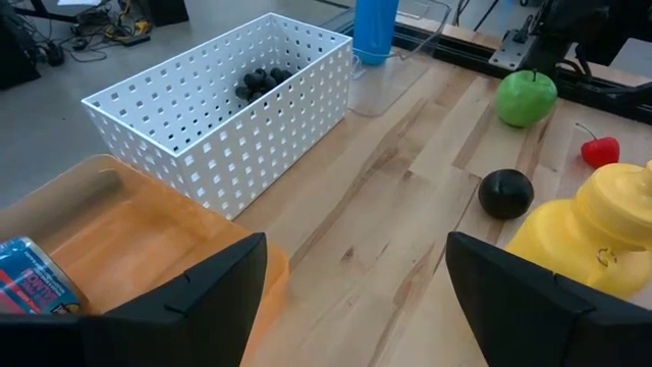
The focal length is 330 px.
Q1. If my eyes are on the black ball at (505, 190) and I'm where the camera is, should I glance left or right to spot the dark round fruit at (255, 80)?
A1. Left

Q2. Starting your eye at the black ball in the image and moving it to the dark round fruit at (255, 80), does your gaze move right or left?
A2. Left

